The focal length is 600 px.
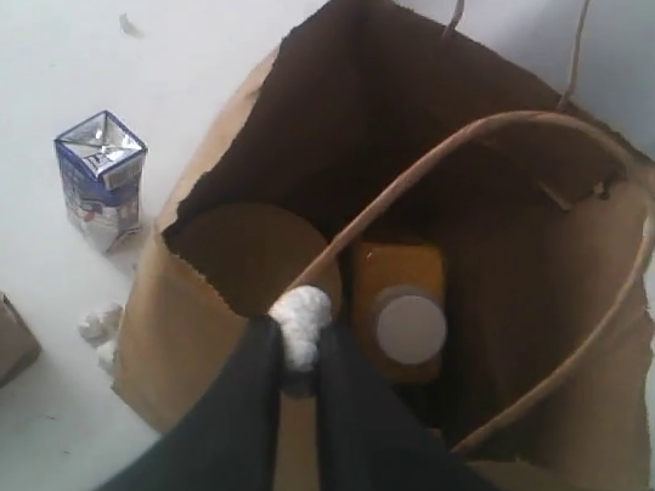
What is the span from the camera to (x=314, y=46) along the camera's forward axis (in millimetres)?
267

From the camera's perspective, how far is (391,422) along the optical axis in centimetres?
8.4

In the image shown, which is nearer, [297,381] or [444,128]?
[297,381]

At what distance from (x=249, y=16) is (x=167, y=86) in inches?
4.84

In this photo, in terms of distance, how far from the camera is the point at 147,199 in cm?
49.0

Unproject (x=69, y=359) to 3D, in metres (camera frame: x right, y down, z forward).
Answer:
(-0.182, 0.080, 0.425)

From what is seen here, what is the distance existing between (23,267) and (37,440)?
0.127 meters

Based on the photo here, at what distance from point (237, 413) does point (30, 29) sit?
0.584 metres

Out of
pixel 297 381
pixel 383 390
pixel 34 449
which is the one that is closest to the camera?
pixel 383 390

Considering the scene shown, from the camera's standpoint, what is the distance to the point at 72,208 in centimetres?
43.8

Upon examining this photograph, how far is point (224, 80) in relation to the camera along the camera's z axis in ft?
1.821

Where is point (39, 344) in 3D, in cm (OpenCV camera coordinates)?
(-20.5, 7.0, 42.6)

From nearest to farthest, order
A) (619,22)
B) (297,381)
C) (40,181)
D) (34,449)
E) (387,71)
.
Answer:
(297,381), (387,71), (34,449), (40,181), (619,22)

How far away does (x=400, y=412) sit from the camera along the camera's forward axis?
87 millimetres

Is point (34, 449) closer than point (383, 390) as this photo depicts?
No

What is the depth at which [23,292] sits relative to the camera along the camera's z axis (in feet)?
1.441

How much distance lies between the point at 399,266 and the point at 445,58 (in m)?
0.111

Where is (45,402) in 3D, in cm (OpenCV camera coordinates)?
(-19.2, 10.7, 41.0)

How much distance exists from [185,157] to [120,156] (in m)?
0.125

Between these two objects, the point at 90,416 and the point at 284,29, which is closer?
the point at 90,416

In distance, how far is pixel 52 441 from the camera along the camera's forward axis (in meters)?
0.401

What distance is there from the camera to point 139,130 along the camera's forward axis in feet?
1.696

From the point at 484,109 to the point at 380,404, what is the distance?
0.784 feet
